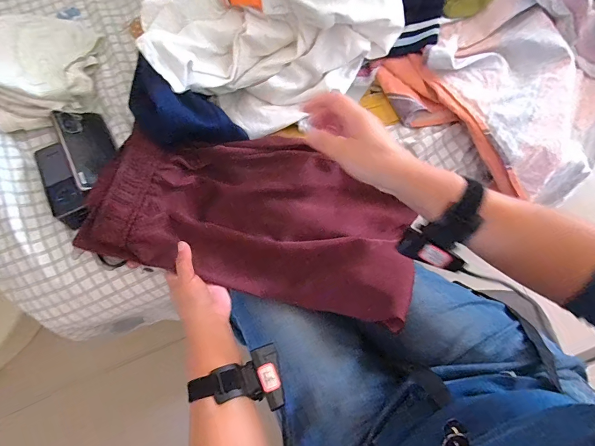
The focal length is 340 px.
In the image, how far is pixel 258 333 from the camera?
52.7cm

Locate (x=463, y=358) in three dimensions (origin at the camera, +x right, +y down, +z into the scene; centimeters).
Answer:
(21.9, 17.9, 45.2)

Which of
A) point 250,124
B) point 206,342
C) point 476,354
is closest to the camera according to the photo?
point 206,342

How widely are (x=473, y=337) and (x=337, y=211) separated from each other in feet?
0.840

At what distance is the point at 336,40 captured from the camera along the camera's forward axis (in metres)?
0.503

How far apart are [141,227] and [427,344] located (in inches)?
16.83

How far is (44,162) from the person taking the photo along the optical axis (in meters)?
0.514

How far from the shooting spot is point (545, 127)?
499 mm

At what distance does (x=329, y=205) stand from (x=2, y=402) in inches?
45.86

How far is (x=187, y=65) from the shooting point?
475mm

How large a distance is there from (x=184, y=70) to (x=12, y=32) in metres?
0.301

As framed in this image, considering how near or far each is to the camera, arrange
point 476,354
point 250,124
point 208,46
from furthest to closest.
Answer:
1. point 250,124
2. point 208,46
3. point 476,354

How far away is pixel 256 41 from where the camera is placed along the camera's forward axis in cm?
49.7

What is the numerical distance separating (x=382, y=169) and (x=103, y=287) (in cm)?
43.9

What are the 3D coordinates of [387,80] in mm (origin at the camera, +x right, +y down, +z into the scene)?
(144, -228, 550)

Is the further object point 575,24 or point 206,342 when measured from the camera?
point 575,24

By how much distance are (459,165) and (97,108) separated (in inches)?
23.81

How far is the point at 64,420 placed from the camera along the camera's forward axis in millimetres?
1102

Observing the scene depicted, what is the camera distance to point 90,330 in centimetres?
60.8

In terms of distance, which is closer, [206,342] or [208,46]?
[206,342]

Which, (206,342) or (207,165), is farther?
(207,165)

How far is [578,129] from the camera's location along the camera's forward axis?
1.784ft

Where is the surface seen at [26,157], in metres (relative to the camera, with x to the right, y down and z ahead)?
(-0.419, -0.102, 0.532)
